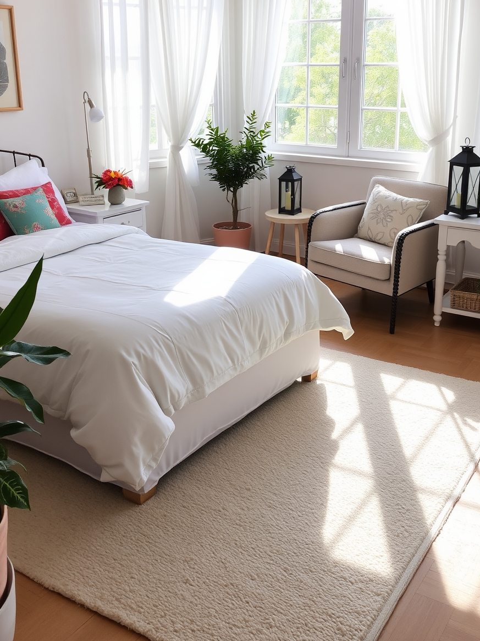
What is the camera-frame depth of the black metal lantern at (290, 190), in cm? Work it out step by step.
Edges: (290, 165), (289, 214)
True size parallel to the image plane ≈ 37.9 cm
Size in the image = √((290 - 289)² + (214 - 165)²) = 49 px
Focal length ≈ 650 px
Distance from the camera = focal length · true size / size in the image = 650 · 37.9 / 49 = 502.8 cm
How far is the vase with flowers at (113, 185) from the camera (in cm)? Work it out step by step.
Edges: (94, 175), (122, 203)
True size parallel to the image plane ≈ 27.2 cm
Size in the image = √((122 - 94)² + (203 - 175)²) = 40 px
Distance from the camera = focal length · true size / size in the image = 650 · 27.2 / 40 = 442.0 cm
